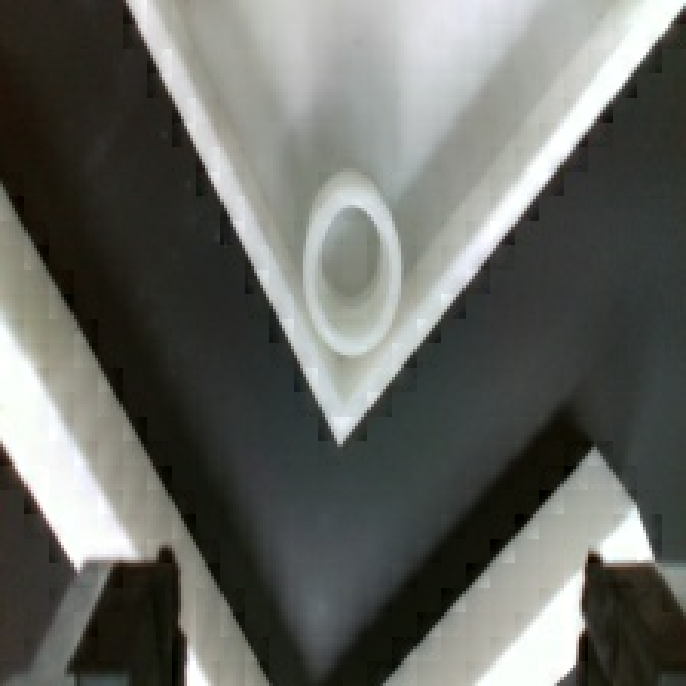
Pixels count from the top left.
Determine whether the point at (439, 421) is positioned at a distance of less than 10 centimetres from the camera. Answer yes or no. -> No
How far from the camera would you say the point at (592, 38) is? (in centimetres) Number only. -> 16.2
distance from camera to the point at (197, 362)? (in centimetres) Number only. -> 18.9
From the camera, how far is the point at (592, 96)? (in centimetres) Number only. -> 14.4
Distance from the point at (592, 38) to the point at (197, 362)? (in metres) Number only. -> 0.156
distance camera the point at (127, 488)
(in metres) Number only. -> 0.173
